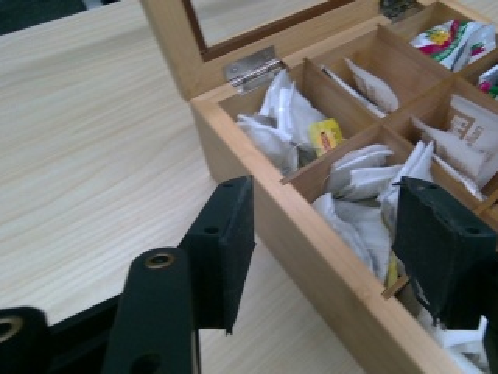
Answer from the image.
Which direction, left or right, would you tug the box at (377, 329) to get it nearer the middle of the image?
[a] left [b] right
a

For someone facing the lens head-on, which arm, right or left, would have to reach across their body to touch the yellow label at (324, 133)?
[a] left [b] right
b

